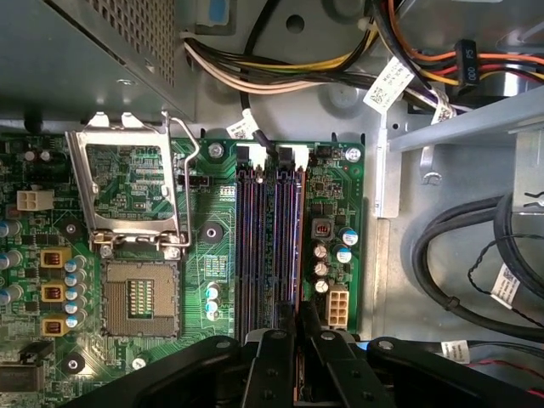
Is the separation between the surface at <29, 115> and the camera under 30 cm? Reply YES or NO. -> YES
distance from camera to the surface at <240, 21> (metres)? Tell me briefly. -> In camera coordinates, the surface at <240, 21> has a depth of 0.181 m.
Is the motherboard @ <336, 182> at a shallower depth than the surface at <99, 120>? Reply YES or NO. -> NO
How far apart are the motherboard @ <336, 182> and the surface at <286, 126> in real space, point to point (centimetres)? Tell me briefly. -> The real-world distance between the motherboard @ <336, 182> and the surface at <286, 126> is approximately 4.1 cm.
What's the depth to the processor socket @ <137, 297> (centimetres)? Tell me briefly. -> The processor socket @ <137, 297> appears at a camera distance of 18.1 cm.
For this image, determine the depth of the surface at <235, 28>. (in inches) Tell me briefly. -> Seen from the camera, the surface at <235, 28> lies at a depth of 7.1 in.
